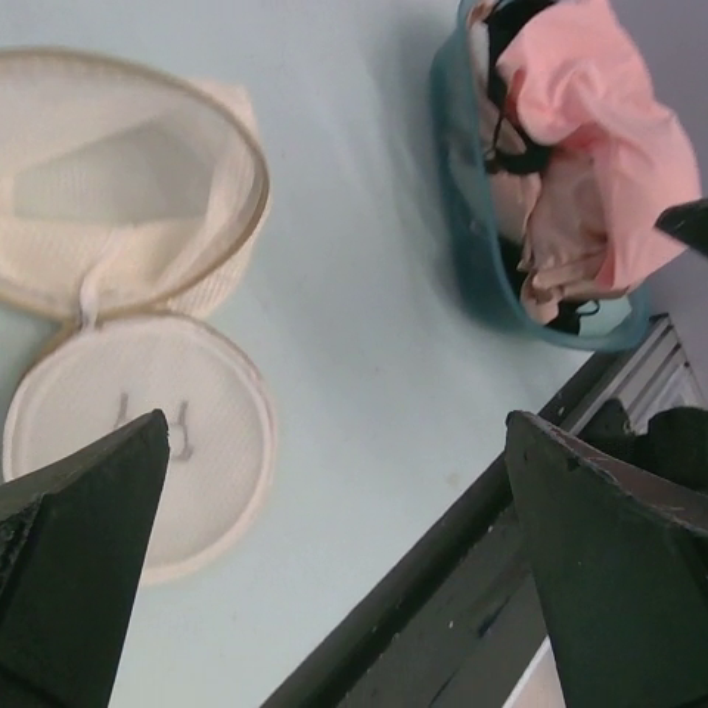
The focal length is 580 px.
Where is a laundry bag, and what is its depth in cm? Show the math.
Position in the image: (561, 165)
Opposite edges: (440, 175), (696, 175)
Span in pixels = 696 − 440 = 256 px
Physical span ≈ 22.7 cm
Depth = focal length × physical span ÷ span in pixels = 580 × 22.7 ÷ 256 = 51.4 cm
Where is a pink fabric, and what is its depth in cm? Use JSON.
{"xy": [623, 165], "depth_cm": 47.8}
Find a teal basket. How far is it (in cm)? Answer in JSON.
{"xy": [617, 328], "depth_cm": 57.6}
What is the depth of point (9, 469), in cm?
30.4
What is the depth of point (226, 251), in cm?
35.3
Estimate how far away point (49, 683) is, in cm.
9.0
